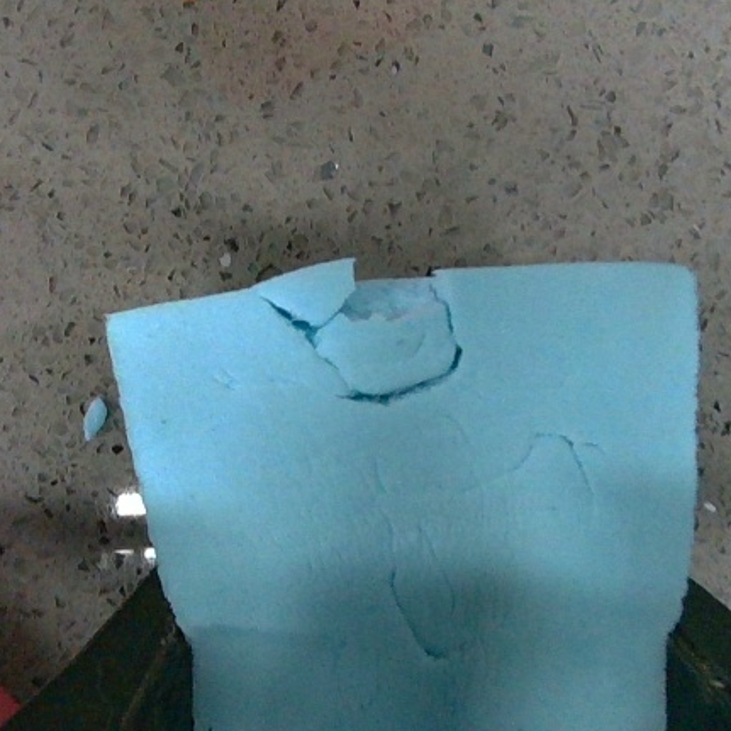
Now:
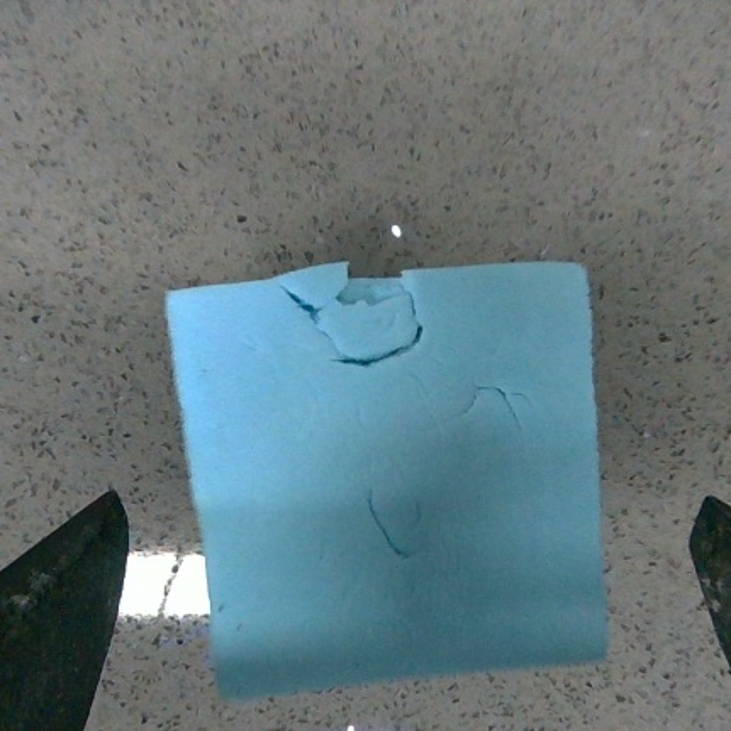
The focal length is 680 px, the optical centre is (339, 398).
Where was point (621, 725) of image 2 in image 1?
out of view
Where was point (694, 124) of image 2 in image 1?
out of view
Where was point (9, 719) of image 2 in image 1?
on the gripper
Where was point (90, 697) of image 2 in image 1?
on the gripper
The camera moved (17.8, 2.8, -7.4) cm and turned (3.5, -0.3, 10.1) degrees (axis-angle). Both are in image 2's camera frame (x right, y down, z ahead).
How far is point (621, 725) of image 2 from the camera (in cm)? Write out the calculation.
Same point in image 1: out of view, so can't triangulate
Depth by eye: about 21.4 cm
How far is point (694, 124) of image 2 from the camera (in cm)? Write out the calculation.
Same point in image 1: out of view, so can't triangulate
Depth by eye: about 22.3 cm
